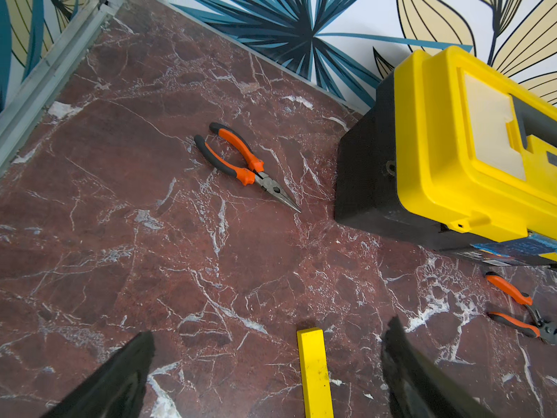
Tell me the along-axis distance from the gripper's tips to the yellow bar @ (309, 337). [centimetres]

12 centimetres

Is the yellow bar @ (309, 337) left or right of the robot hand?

right

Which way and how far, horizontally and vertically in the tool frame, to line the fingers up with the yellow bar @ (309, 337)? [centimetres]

right by 5 centimetres, down by 17 centimetres

